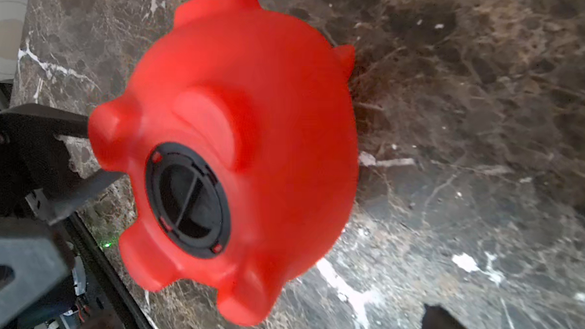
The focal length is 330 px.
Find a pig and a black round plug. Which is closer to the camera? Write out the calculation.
Pig: pixel (258, 131), depth ≈ 10.0 cm
Black round plug: pixel (188, 201), depth ≈ 12.0 cm
Compare the depths: 10.0 < 12.0
Answer: pig
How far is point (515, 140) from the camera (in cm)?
14.3
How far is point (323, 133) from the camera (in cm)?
11.3
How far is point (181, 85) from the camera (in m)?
0.11
